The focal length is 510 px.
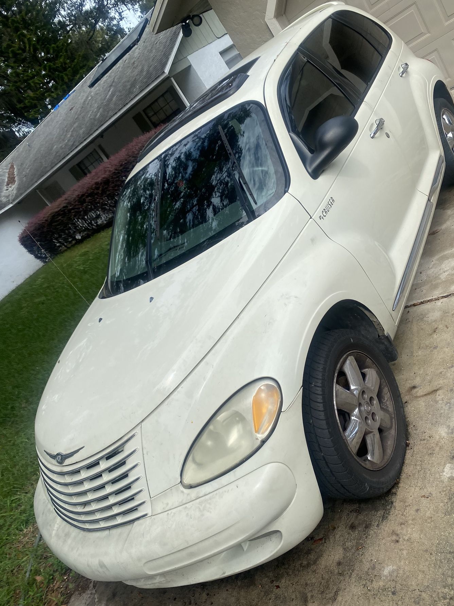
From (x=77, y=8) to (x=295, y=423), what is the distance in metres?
44.4

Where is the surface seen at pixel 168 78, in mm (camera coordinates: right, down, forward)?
(-1877, -7198, 16254)

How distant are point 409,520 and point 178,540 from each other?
3.50ft

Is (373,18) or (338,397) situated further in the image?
(373,18)

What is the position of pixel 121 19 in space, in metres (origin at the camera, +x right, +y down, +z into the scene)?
(-8.66, -23.33, 41.77)

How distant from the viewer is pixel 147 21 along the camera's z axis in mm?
10257

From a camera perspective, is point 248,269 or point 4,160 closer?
point 248,269

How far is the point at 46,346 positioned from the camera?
7539 mm

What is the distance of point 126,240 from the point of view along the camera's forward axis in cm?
350

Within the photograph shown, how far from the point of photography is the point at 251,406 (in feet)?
6.98

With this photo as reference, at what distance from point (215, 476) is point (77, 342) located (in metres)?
1.49

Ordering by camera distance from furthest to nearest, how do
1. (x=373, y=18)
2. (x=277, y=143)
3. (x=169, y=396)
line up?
(x=373, y=18) > (x=277, y=143) > (x=169, y=396)

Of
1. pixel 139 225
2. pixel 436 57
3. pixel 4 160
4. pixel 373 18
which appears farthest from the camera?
pixel 4 160

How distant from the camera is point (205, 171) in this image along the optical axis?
10.1 feet

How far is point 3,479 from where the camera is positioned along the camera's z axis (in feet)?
15.7

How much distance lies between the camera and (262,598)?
8.15ft

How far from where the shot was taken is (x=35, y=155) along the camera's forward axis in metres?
20.0

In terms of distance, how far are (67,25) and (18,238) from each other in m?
26.5

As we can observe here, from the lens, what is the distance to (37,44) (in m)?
33.2

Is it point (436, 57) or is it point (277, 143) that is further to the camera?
point (436, 57)

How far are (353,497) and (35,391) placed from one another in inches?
196

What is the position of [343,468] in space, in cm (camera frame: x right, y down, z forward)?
(51, 72, 222)

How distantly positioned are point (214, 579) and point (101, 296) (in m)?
1.96
